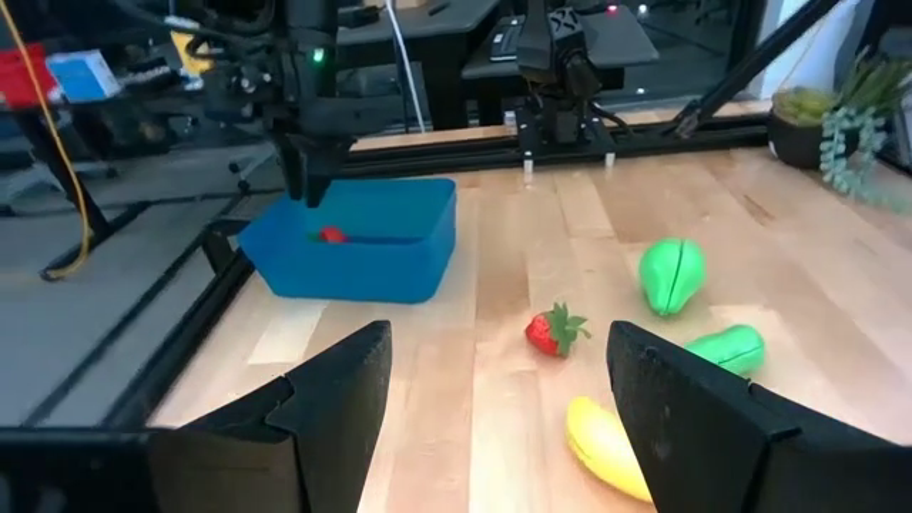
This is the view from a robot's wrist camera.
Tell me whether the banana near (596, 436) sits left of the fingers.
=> no
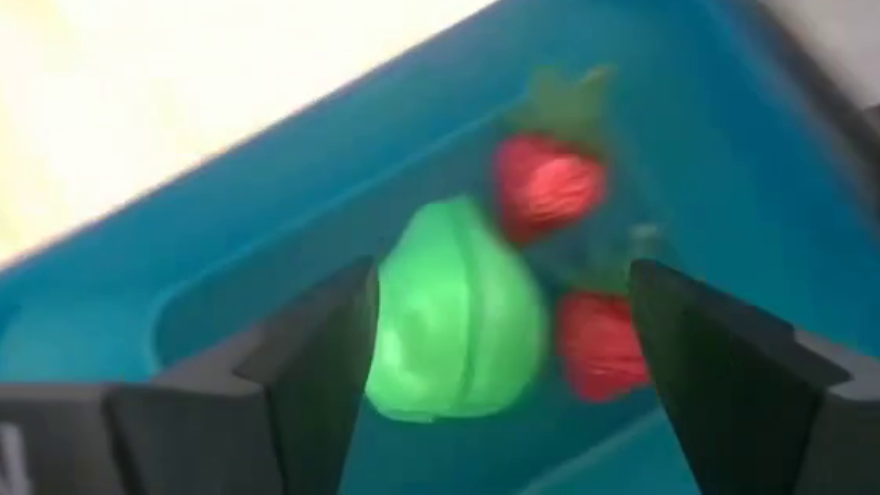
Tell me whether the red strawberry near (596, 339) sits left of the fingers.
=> no
